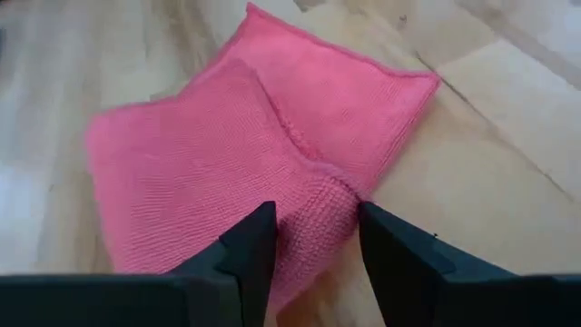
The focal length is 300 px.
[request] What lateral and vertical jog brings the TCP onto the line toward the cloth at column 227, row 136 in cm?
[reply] 4.8 centimeters left; 1.4 centimeters up
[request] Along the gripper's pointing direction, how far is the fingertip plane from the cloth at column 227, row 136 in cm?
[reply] approximately 6.7 centimeters
